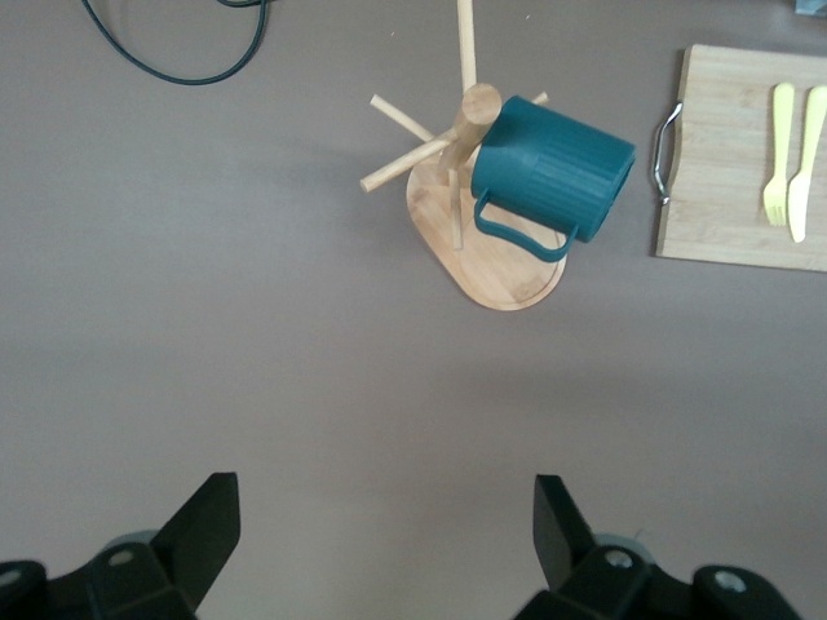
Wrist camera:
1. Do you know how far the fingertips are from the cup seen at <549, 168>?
about 26.6 centimeters
